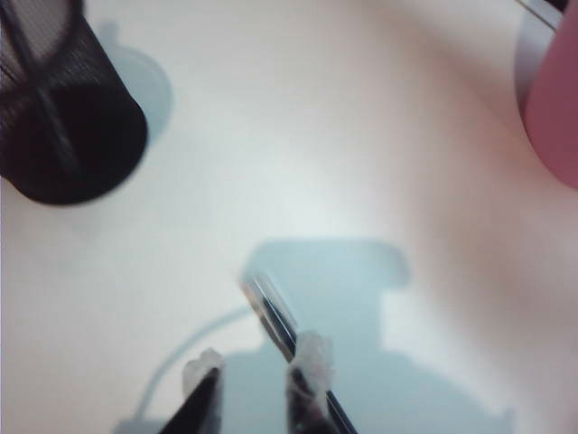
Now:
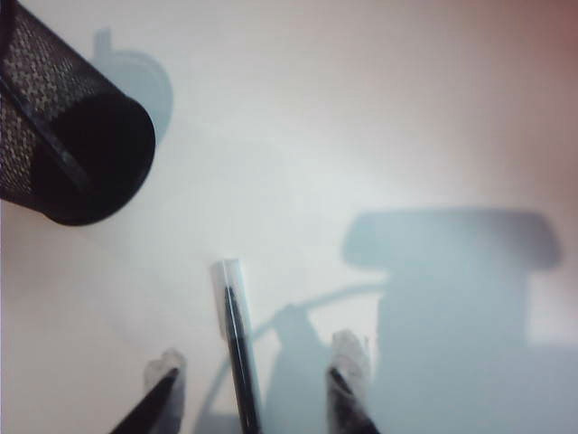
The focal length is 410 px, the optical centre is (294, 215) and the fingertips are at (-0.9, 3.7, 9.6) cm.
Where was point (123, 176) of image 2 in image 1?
[111, 169]
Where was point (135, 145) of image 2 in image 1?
[129, 144]
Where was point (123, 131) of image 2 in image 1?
[123, 129]
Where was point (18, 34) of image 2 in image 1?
[76, 33]
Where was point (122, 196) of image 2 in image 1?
[103, 186]
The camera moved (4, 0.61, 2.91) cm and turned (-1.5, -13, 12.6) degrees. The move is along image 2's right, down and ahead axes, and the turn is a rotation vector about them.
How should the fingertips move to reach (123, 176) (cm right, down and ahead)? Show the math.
Same point in image 1: (111, 169)
Lens distortion: small
Corrected for the turn = (111, 169) rotated by (1.5, 13, -12.6) degrees = (207, 190)
Disparity in x = 207 - 123 = 84 px
Pixels from centre = 207 - 294 = -87 px
Depth = (focal length · move right - pixels from centre · move ahead) / disparity = (410 · 4 - (-87) · 2.91) / 84 = (1640 - (-253.17)) / 84 = 1893.17 / 84 = 22.5 cm
Right of the camera = (x - centre x) · depth / focal length = (123 - 294) · 22.5 / 410 = -9.4 cm
Down from the camera = (y - centre y) · depth / focal length = (176 - 215) · 22.5 / 410 = -2.1 cm
From the fingertips = (right, down, depth) - fingertips = (-9.4, -2.1, 22.5) - (-0.9, 3.7, 9.6) = (-8.5, -5.8, 12.9) cm
If I closed now, would that point be between the fingertips? no
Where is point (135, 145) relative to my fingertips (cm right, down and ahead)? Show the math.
Same point in image 1: (129, 144)
Lens distortion: small
Corrected for the turn = (129, 144) rotated by (1.5, 13, -12.6) degrees = (217, 164)
Disparity in x = 217 - 135 = 82 px
Pixels from centre = 217 - 294 = -77 px
Depth = (focal length · move right - pixels from centre · move ahead) / disparity = (410 · 4 - (-77) · 2.91) / 82 = (1640 - (-224.07)) / 82 = 1864.07 / 82 = 22.7 cm
Right of the camera = (x - centre x) · depth / focal length = (135 - 294) · 22.7 / 410 = -8.8 cm
Down from the camera = (y - centre y) · depth / focal length = (145 - 215) · 22.7 / 410 = -3.9 cm
From the fingertips = (right, down, depth) - fingertips = (-8.8, -3.9, 22.7) - (-0.9, 3.7, 9.6) = (-7.9, -7.6, 13.1) cm
If I closed now, would that point be between the fingertips? no
